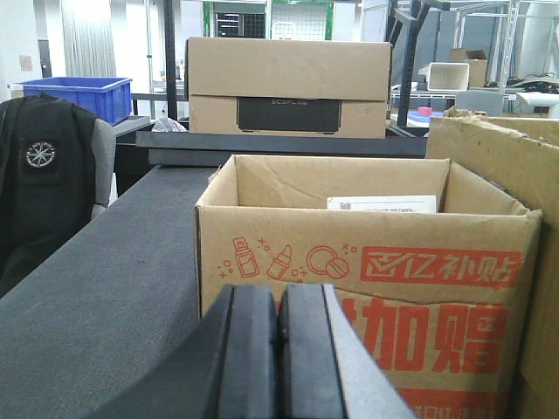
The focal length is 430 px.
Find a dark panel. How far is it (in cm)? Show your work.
Pixel: (288, 116)
Edge pixels: (237, 113), (339, 116)
Span in the image = sqrt((339 - 237)**2 + (116 - 113)**2) = 102 px
True span ~ 25.0 cm
Depth = focal length * true span / span in the image = 430 * 25.0 / 102 = 105.4 cm
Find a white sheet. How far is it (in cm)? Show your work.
Pixel: (382, 202)
Edge pixels: (327, 204), (437, 204)
Span in the image = 437 - 327 = 110 px
True span ~ 10.3 cm
Depth = focal length * true span / span in the image = 430 * 10.3 / 110 = 40.3 cm
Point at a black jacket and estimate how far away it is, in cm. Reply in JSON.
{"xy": [39, 175], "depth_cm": 106.6}
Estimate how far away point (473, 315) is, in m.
0.270
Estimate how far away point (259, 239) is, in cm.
26.0
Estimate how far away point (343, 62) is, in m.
1.015
